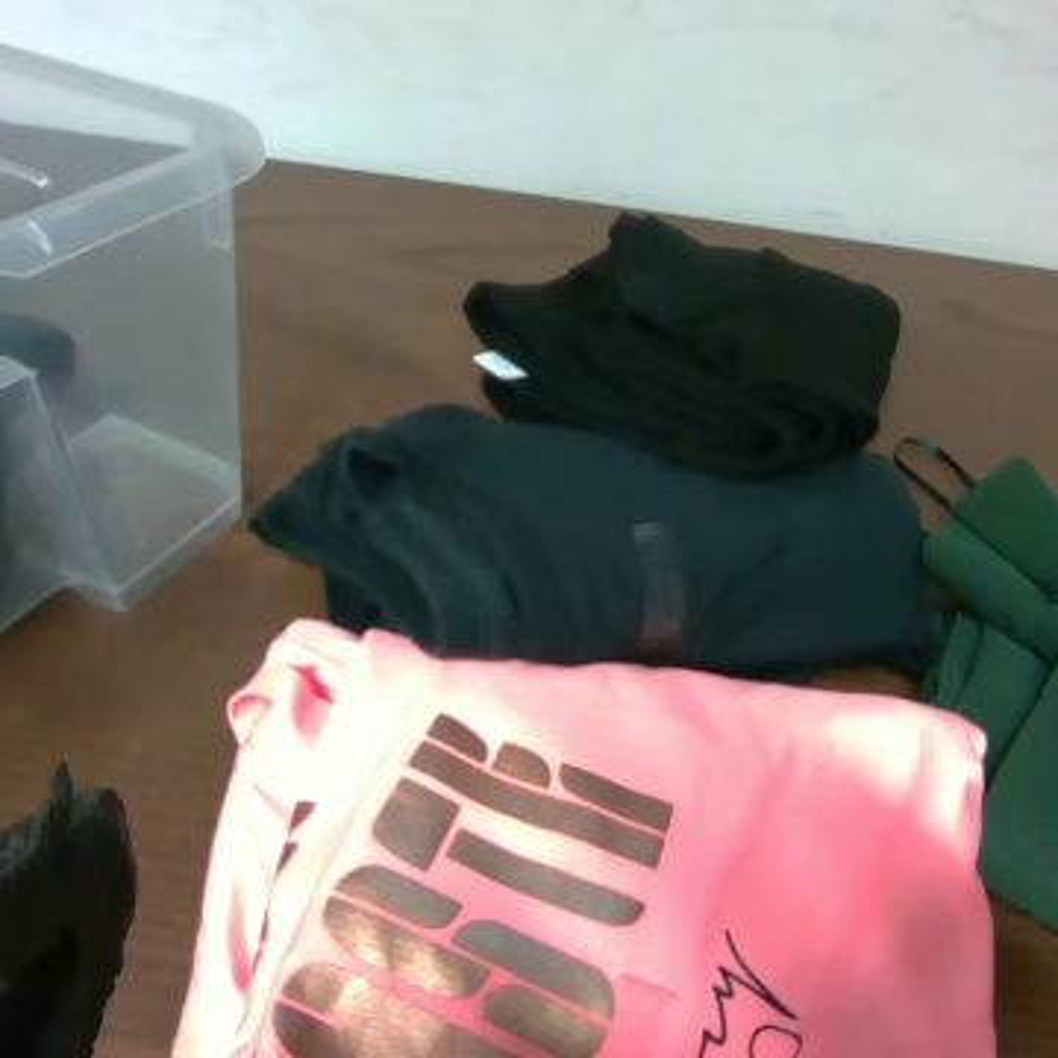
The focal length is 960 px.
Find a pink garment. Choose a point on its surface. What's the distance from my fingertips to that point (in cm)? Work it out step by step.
Where the fingertips would meet: at (600, 875), depth ≈ 9.5 cm
Pink garment: at (621, 862), depth ≈ 20.9 cm
Forward = object depth - fingertip depth = 20.9 - 9.5 = 11.4 cm
Right of the fingertips ≈ 0.4 cm
Down from the fingertips ≈ 3.9 cm
Total distance = √(forward² + right² + down²) = √(11.4² + 0.4² + 3.9²) = 12.1 cm
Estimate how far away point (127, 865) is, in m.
0.096
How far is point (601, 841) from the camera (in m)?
0.213
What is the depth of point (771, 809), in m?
0.220
